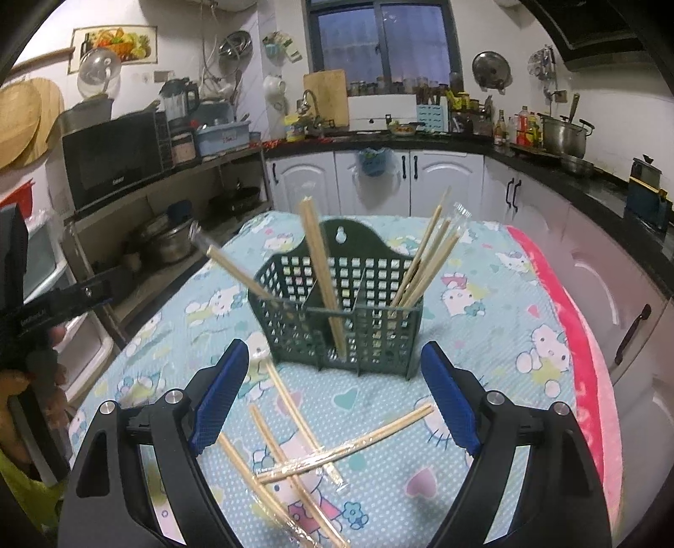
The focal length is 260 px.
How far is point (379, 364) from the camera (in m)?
0.278
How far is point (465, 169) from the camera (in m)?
1.137
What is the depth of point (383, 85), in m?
1.471
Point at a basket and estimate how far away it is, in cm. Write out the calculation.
Location: (366, 271)
Edge pixels: (329, 367), (343, 219)
Apparent span = √((343 - 329)² + (367 - 219)²) = 149 px
Actual span ≈ 17.1 cm
Depth = focal length × actual span / apparent span = 260 × 17.1 / 149 = 29.8 cm
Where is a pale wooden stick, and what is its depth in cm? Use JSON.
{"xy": [314, 461], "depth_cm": 20.0}
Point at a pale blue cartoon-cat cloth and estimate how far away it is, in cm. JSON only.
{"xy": [490, 315], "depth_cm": 33.4}
